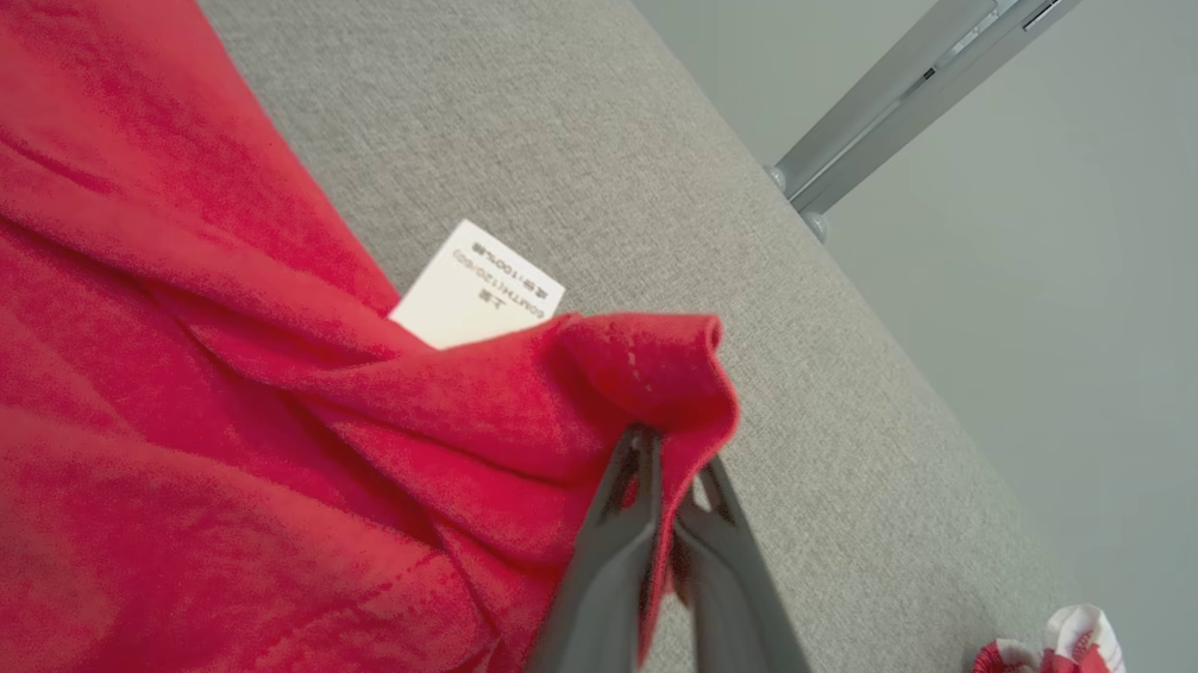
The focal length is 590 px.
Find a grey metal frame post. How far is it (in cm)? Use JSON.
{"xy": [1009, 0], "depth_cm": 45.6}
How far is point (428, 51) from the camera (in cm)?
18.5
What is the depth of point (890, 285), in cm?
61.1
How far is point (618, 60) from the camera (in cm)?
26.3
